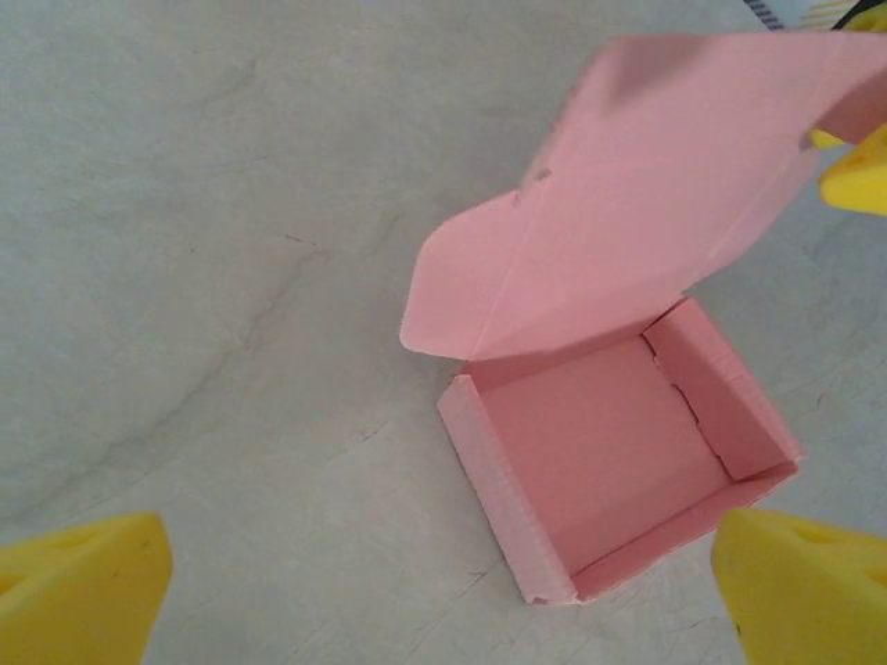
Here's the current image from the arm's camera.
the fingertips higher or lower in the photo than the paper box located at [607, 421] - lower
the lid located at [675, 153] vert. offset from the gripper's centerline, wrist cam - up 4.7 centimetres
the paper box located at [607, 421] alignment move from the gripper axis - right 9.4 centimetres / down 10.2 centimetres
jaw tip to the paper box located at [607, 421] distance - 22.7 centimetres
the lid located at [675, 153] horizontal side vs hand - right
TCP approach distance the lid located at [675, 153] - 12.7 centimetres
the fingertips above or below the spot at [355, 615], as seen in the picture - above
